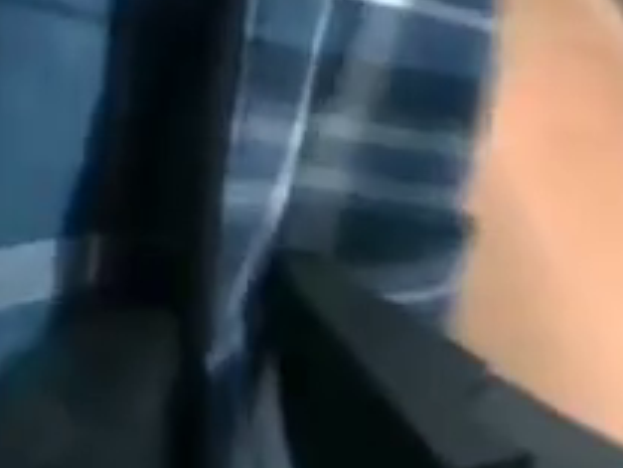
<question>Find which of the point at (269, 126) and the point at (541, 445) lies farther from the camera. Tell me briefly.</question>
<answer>Probably the point at (269, 126).</answer>
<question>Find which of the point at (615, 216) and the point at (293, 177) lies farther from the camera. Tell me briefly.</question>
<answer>Probably the point at (615, 216).</answer>
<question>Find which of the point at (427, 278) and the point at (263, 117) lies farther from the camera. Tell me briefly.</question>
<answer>Probably the point at (427, 278).</answer>
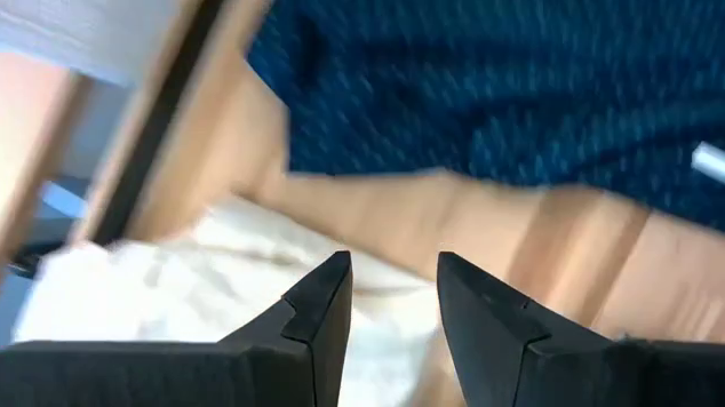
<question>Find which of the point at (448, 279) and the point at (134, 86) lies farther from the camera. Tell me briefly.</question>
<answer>Probably the point at (134, 86).</answer>
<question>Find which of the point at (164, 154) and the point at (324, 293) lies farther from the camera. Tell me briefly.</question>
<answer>Probably the point at (164, 154).</answer>
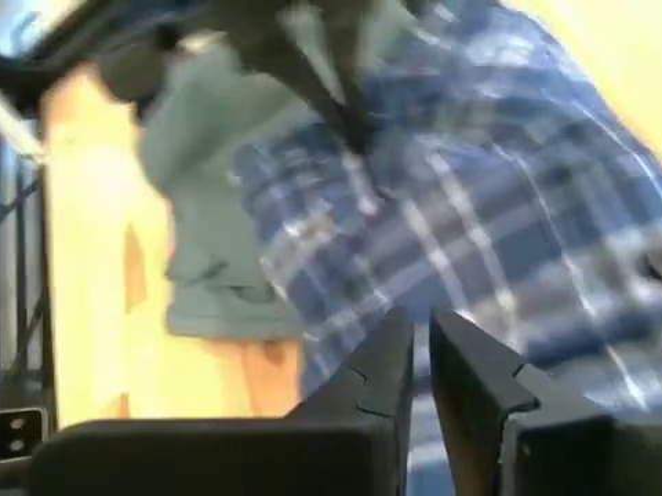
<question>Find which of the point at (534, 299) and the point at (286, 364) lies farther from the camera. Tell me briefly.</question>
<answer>Probably the point at (286, 364).</answer>
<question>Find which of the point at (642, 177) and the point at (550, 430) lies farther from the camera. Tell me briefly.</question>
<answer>Probably the point at (642, 177).</answer>
